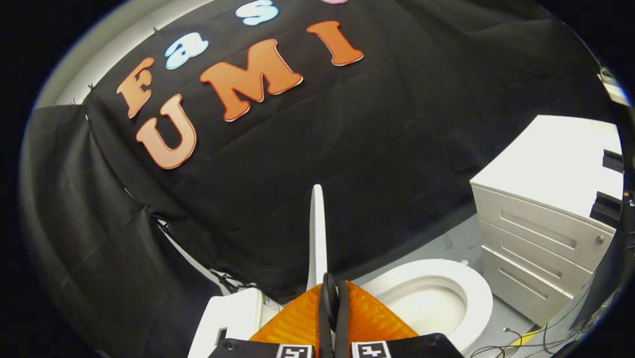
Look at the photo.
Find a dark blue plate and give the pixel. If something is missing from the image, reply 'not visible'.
not visible
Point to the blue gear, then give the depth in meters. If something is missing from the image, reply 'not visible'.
not visible
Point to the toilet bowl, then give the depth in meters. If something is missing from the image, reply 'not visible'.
(466, 289), 0.385 m
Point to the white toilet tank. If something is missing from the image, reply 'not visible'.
(227, 328)
